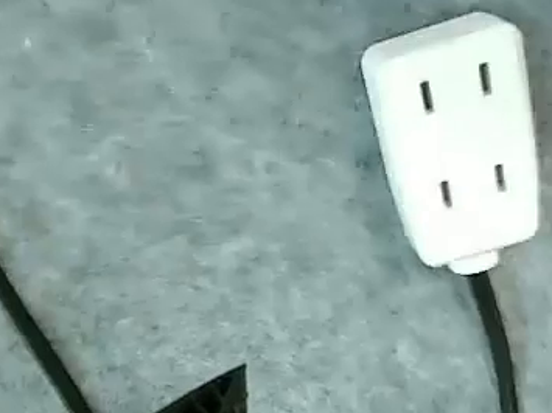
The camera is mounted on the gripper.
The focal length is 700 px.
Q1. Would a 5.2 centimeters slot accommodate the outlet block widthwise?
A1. yes

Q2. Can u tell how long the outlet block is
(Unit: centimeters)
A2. approx. 5.0 centimeters

